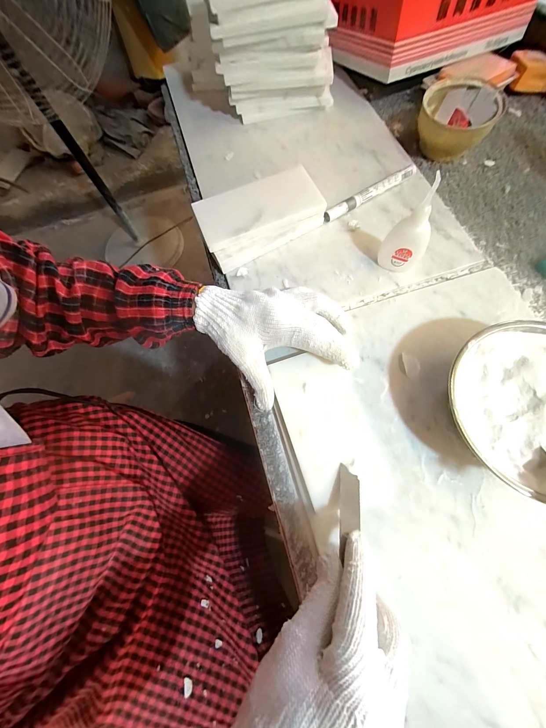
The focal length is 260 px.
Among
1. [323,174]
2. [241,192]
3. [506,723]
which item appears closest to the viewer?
[506,723]

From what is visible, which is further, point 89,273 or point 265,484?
point 265,484

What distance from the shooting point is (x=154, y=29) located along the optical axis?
4.221ft

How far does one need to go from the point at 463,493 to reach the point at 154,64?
2.33 metres

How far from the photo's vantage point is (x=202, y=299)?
261 mm

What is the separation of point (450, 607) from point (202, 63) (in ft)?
2.50

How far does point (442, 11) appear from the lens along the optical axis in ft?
1.13

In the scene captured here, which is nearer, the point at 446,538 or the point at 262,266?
the point at 446,538

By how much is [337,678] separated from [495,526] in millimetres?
185

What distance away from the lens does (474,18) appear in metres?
0.37

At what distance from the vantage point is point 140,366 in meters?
1.18

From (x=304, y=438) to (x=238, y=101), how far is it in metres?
0.51

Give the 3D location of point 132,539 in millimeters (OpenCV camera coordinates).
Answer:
(-172, 216, 323)

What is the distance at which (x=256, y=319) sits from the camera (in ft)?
0.83

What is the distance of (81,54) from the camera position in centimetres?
74.3

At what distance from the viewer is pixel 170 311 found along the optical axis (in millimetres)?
262

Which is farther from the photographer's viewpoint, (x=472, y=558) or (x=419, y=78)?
(x=419, y=78)

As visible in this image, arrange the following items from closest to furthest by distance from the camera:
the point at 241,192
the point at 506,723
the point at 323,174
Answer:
the point at 506,723
the point at 241,192
the point at 323,174

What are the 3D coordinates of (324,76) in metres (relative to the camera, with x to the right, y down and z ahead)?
(0.074, -0.416, 0.380)

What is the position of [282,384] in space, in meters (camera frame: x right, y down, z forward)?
(0.010, 0.021, 0.274)

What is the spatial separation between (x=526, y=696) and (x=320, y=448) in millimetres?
228

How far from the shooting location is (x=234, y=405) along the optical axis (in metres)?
1.08

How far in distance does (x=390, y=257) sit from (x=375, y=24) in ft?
1.24
